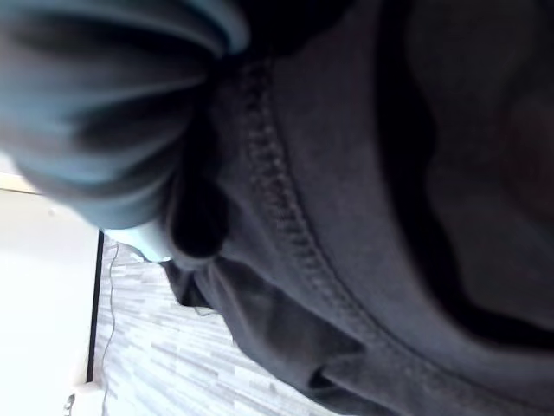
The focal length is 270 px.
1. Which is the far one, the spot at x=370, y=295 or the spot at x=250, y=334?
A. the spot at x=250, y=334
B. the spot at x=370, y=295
A
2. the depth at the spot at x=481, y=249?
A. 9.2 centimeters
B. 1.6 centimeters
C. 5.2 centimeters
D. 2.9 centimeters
C
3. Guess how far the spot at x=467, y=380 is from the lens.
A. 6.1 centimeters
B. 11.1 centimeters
A
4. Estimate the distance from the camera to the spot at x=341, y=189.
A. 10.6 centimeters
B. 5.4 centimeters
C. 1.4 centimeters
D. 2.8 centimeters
B
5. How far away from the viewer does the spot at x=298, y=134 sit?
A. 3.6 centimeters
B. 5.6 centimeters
B
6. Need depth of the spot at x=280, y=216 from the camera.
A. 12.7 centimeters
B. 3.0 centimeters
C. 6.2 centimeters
C
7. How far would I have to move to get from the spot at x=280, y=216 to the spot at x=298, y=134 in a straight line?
1.8 centimeters
